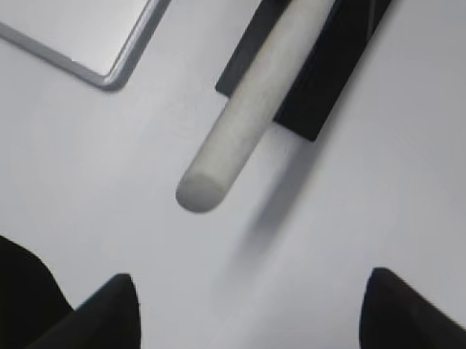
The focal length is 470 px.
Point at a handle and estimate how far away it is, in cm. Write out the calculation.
Location: (256, 100)
Endpoints: (235, 89), (274, 113)
Size in pixels = √((274 - 235)² + (113 - 89)²) = 46 px
Physical size ≈ 1.8 cm
Depth = focal length · physical size / size in pixels = 470 · 1.8 / 46 = 18.4 cm
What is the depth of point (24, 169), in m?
0.319
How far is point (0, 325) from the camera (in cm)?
31.5
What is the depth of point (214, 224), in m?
0.324
